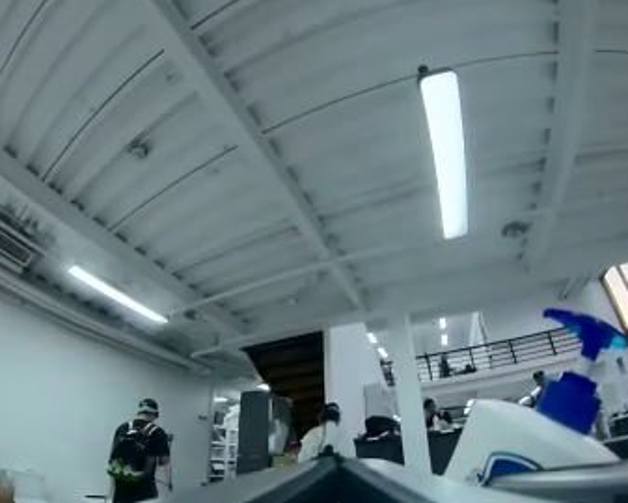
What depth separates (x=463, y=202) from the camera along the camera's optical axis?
171.9 centimetres

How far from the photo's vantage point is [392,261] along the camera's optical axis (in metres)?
2.771

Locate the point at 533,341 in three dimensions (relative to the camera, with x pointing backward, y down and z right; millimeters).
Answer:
(-5804, 2118, 5806)

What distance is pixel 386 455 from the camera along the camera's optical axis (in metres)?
2.191

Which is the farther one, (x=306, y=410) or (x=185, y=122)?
(x=306, y=410)

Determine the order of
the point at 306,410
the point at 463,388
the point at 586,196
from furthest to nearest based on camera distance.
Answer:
the point at 463,388 → the point at 306,410 → the point at 586,196

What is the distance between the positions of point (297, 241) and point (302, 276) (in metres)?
0.540

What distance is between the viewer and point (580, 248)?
2.398 meters

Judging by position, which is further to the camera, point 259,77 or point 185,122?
point 185,122

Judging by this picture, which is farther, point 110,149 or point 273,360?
point 273,360

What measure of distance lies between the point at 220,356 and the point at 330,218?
3110mm

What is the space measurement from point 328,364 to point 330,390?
32.0 centimetres

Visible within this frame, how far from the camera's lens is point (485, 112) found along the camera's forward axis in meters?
1.586

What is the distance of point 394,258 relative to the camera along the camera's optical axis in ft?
8.962

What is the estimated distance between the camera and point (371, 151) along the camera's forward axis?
1.890m

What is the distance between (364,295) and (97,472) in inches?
158.94

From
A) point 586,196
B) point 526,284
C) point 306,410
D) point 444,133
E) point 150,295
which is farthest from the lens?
point 306,410

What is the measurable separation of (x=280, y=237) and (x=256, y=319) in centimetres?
157.7

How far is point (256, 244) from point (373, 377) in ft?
11.260

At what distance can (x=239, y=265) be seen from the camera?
110.98 inches

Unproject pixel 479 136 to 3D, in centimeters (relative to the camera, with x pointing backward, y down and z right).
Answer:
(-172.4, -82.8, 109.0)

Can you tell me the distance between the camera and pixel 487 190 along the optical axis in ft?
6.720

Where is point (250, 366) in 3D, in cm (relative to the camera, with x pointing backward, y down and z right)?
(-446.7, 192.2, -112.2)
